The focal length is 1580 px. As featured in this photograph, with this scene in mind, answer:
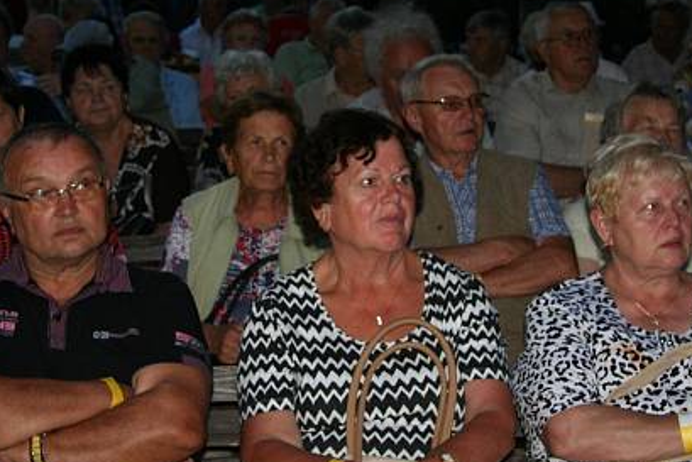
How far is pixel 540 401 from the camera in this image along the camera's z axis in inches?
166

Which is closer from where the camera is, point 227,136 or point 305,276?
point 305,276

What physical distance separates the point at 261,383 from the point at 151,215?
2597 millimetres

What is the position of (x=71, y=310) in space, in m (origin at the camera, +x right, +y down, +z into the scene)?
(-0.76, 0.22, 4.37)

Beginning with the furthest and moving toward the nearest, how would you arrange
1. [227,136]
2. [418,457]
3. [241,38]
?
[241,38] → [227,136] → [418,457]

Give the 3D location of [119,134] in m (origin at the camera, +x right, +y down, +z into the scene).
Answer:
(-1.00, -0.42, 6.93)

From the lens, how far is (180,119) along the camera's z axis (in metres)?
10.3

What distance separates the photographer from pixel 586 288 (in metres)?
4.44

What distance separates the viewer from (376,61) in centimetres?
744

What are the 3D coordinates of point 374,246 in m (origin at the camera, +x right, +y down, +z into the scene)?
(0.08, 0.04, 4.35)

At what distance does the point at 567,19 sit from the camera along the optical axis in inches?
303

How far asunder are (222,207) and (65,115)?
2519 millimetres

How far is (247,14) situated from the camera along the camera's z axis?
10.5 meters

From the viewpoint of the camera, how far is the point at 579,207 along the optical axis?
5319 millimetres

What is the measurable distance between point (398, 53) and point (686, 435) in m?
3.52

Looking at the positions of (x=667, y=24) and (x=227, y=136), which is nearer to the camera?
(x=227, y=136)

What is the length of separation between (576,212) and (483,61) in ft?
14.2

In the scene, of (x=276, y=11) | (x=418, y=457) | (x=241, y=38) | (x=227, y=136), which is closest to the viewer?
(x=418, y=457)

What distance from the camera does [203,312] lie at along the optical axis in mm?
5436

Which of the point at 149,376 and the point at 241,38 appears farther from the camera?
the point at 241,38

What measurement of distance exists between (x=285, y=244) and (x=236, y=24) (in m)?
5.20

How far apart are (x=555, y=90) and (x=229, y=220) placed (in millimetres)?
2685

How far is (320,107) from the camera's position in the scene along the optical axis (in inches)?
355
